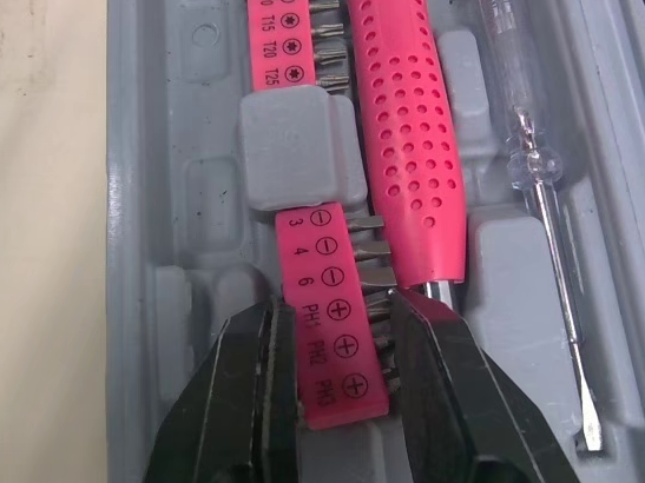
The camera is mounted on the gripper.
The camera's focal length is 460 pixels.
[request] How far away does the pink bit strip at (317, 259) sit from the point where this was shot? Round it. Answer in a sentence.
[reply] I'd say 10 centimeters.
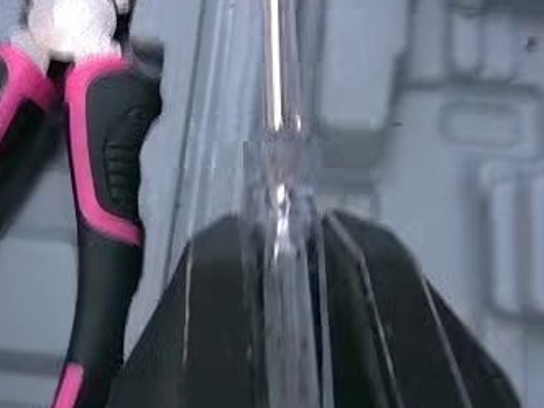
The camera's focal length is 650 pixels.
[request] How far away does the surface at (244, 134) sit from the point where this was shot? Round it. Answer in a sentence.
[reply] I'd say 14 centimeters.
